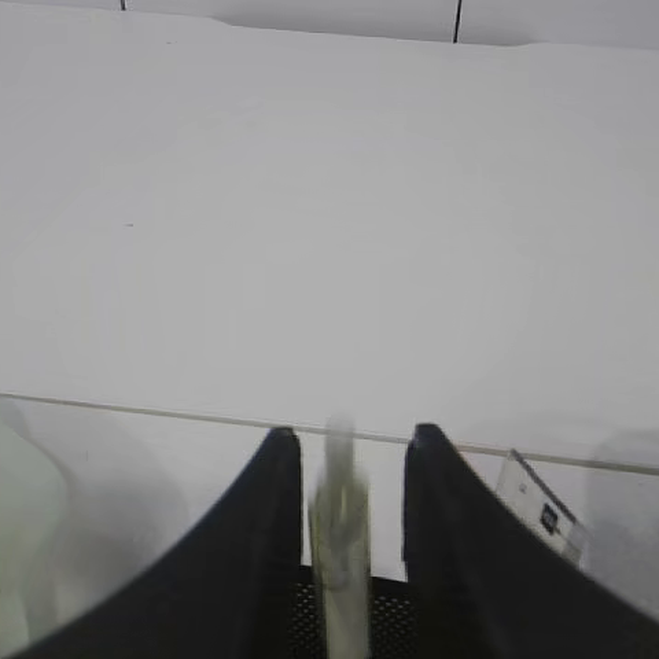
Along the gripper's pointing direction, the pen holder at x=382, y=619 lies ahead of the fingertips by 1.3 in.
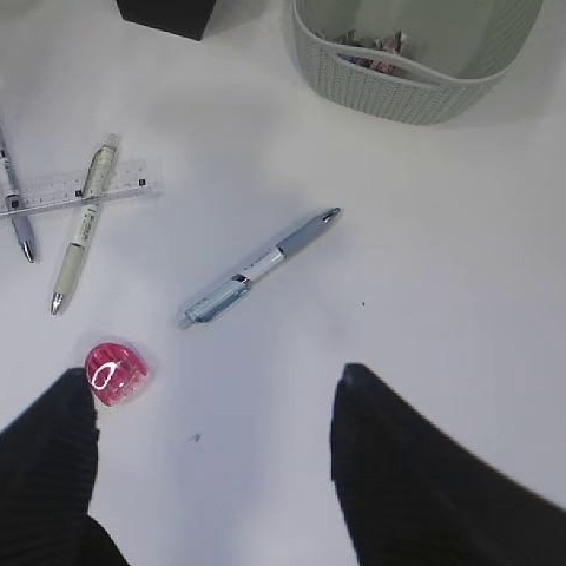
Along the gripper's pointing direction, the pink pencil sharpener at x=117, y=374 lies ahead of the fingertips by 9.4 in.
